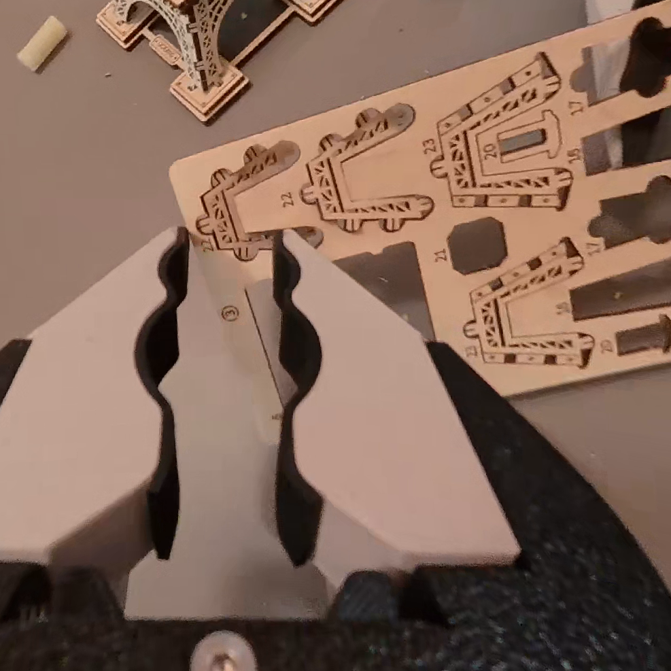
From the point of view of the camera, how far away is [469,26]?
8.18 inches

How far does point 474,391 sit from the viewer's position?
93 millimetres

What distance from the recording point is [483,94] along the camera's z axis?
0.137 m

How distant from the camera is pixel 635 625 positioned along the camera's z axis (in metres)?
0.067

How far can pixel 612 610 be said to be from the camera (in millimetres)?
68

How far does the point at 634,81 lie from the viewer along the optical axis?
14.5 cm

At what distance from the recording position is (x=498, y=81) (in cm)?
13.7
